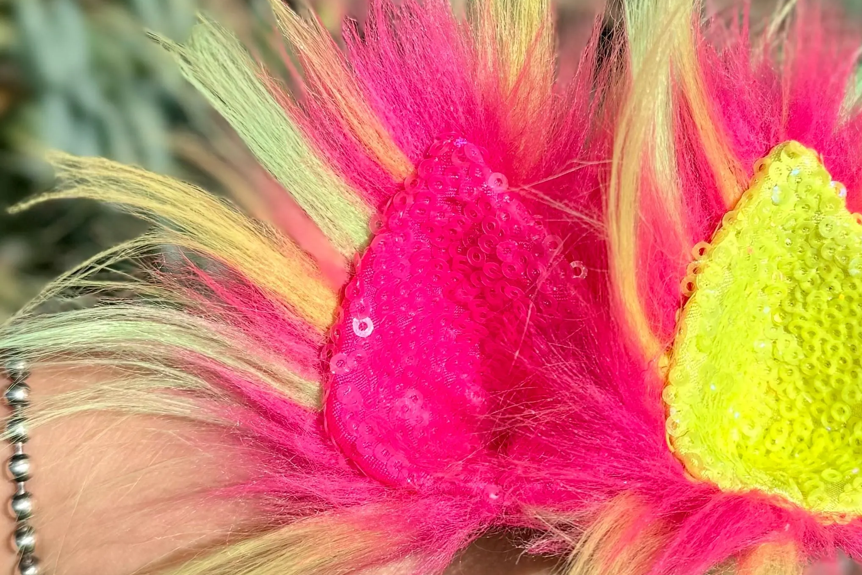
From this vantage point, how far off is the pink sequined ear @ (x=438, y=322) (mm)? 326
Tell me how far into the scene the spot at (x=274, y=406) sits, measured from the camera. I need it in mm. 327
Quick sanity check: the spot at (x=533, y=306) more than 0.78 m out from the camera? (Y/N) N
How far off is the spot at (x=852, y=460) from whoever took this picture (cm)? 31.1
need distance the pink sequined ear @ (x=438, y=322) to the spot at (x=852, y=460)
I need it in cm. 8.4
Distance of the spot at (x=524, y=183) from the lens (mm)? 329
